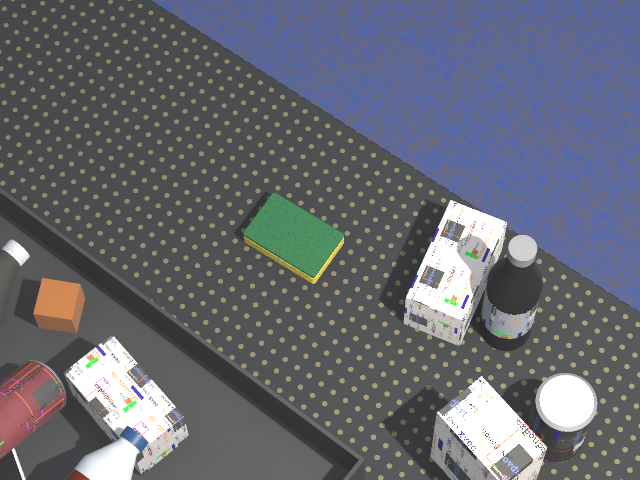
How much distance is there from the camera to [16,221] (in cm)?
221.0

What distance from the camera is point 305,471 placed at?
6.851 ft

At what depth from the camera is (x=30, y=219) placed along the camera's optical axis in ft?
7.07

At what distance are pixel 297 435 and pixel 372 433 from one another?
0.09m

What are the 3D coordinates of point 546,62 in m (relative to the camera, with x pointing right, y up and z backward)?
(0.409, 0.321, -3.370)

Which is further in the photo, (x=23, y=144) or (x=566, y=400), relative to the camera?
(x=23, y=144)

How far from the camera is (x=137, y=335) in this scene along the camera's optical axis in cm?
215.5

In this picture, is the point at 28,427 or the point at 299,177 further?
the point at 299,177

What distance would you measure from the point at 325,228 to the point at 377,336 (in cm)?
14.1

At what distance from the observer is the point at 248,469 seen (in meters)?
2.09

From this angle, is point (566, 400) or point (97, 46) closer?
point (566, 400)

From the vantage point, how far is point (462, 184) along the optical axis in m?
3.27

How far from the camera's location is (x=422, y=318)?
2120 mm

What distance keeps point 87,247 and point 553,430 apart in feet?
1.96

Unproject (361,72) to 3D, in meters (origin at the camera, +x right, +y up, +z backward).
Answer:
(0.075, 0.302, -3.366)

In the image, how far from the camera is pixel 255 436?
6.907ft

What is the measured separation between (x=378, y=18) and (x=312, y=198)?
1.24m
